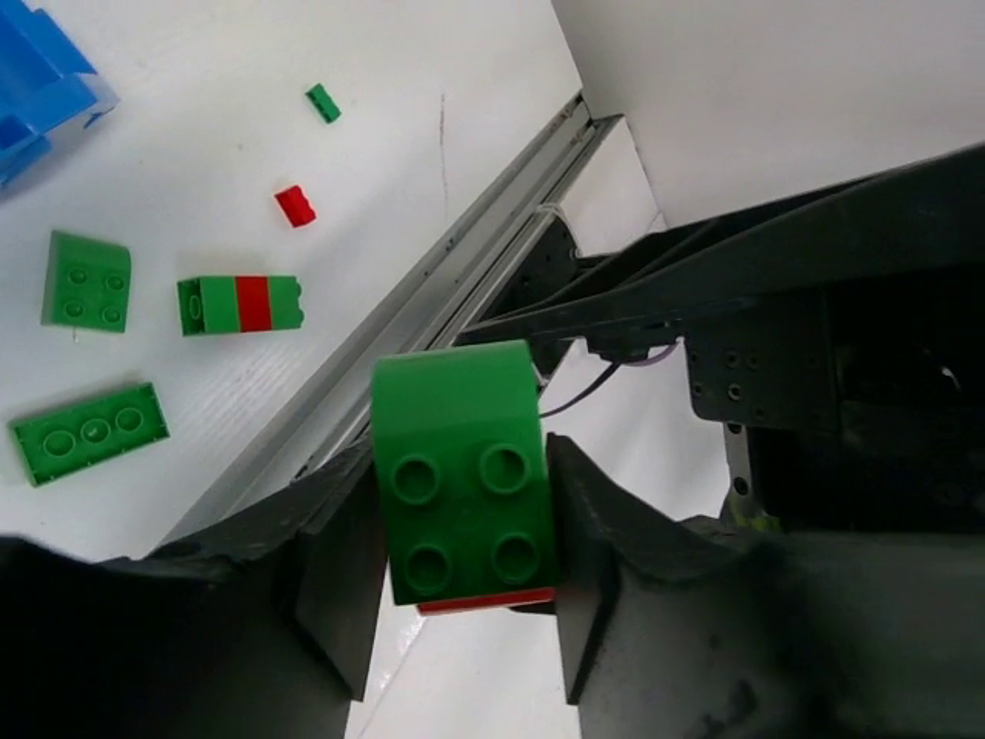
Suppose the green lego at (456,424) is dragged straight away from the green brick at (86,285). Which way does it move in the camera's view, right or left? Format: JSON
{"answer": "right"}
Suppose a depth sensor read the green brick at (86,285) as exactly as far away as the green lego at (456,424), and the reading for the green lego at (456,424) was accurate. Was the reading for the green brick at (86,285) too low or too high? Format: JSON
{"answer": "too low"}
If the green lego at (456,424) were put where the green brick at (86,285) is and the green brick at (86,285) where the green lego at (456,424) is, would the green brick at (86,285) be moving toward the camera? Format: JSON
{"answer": "yes"}
